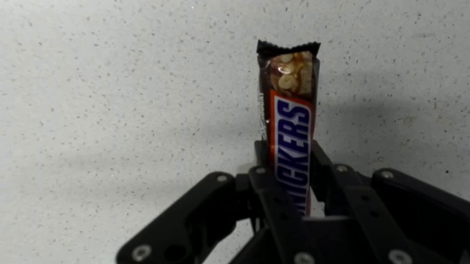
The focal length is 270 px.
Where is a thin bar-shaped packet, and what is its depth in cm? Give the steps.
Position in the image: (289, 65)
Edge pixels: (262, 127), (313, 129)
Size in pixels = √((313 − 262)² + (129 − 127)²) = 51 px
Actual size ≈ 2.7 cm
Depth = focal length × actual size ÷ size in pixels = 270 × 2.7 ÷ 51 = 14.3 cm
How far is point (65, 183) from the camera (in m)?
0.287
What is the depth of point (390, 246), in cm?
7.3
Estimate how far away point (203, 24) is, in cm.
22.5
